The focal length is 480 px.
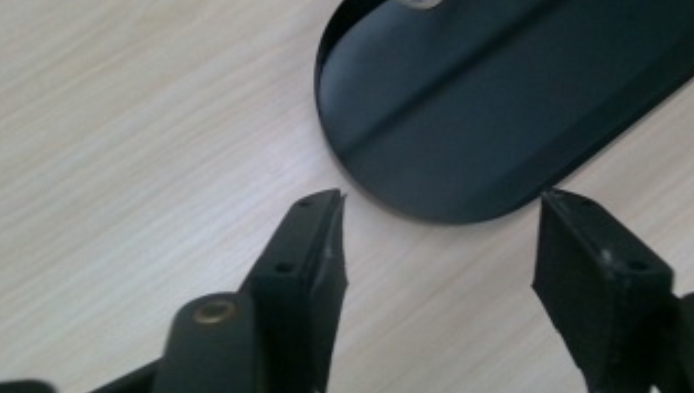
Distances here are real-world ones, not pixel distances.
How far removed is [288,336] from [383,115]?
0.219m

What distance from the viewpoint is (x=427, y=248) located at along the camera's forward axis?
272mm

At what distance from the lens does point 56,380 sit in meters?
0.267

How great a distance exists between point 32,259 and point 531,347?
28.0 centimetres

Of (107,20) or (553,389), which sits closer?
(553,389)

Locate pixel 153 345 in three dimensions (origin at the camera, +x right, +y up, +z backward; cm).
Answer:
(-10.3, -8.0, -26.9)

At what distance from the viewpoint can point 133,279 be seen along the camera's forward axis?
27.3cm

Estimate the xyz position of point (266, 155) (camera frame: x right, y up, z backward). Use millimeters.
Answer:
(-45, 23, -280)

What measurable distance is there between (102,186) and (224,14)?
0.396ft

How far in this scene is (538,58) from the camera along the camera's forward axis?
28.6cm

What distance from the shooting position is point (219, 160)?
0.281 meters

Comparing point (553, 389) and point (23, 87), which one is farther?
point (23, 87)

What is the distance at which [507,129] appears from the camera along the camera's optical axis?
281 mm

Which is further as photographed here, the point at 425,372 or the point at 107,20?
the point at 107,20

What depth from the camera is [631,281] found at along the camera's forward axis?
0.220 feet

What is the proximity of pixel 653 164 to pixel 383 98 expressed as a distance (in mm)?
171

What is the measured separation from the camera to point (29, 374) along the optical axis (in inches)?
10.56

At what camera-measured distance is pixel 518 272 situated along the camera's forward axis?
10.64 inches

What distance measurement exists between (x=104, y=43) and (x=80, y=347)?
170 millimetres

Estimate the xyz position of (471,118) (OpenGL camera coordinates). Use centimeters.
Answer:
(7.5, 4.7, -28.2)

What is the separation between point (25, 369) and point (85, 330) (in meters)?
0.035
